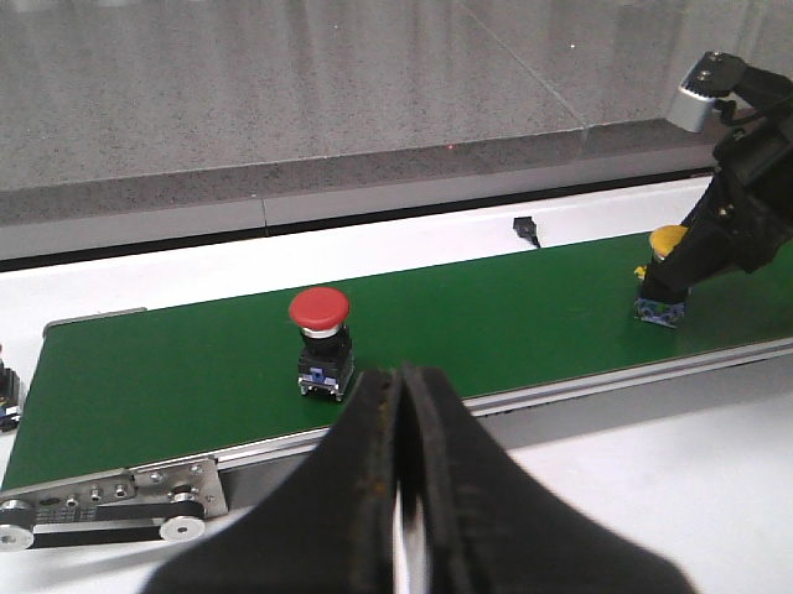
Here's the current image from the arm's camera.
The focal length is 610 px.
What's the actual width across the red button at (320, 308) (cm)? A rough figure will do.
around 4 cm
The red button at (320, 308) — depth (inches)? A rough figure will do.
around 15 in
